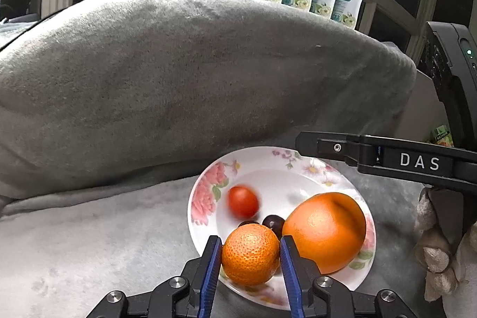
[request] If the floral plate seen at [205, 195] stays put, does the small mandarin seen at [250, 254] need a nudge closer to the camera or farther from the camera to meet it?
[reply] farther
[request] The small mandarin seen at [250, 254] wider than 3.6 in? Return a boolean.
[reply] false
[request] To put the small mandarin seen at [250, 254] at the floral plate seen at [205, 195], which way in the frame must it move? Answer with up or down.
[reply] up
